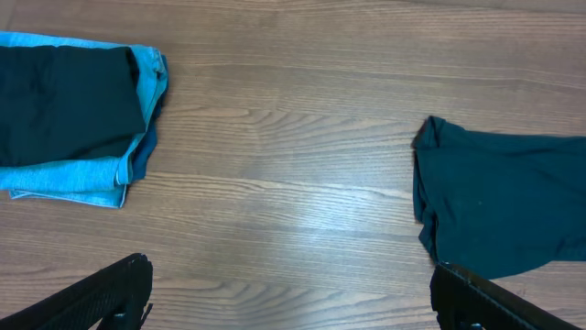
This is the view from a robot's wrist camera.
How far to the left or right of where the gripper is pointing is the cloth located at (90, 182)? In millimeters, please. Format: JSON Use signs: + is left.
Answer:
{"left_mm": 292}
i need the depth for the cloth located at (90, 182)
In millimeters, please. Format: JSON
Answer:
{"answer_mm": 423}
